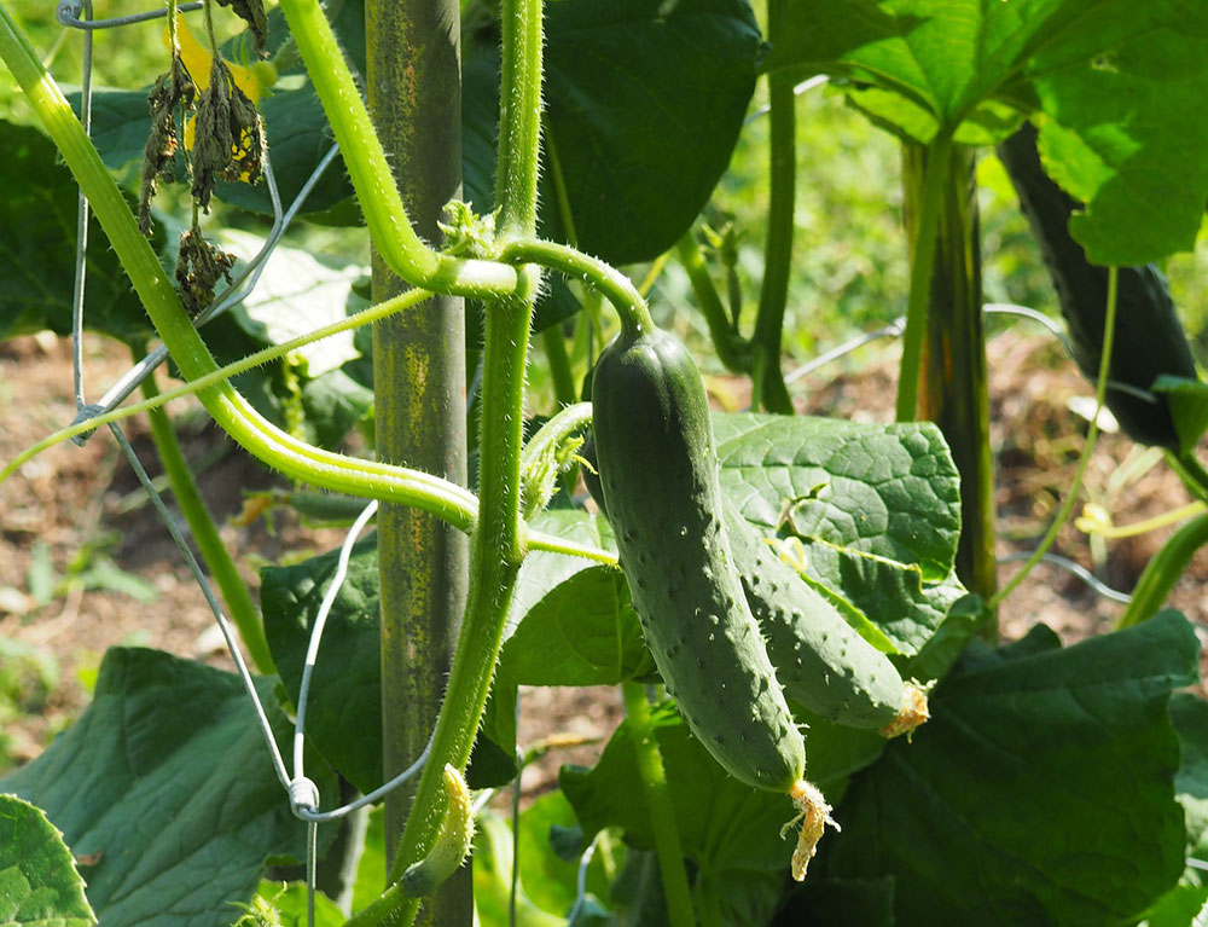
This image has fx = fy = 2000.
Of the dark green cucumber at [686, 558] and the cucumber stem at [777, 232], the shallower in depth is the dark green cucumber.
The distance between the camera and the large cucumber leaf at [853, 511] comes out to 63.2 cm.
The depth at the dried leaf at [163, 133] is 51.3 cm.
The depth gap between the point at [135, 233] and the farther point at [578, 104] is 19.0 cm.
